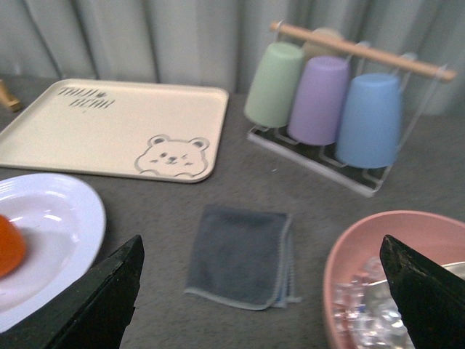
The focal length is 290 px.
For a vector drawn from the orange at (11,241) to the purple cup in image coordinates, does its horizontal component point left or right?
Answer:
Right.
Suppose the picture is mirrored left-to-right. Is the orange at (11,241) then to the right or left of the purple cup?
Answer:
Right.
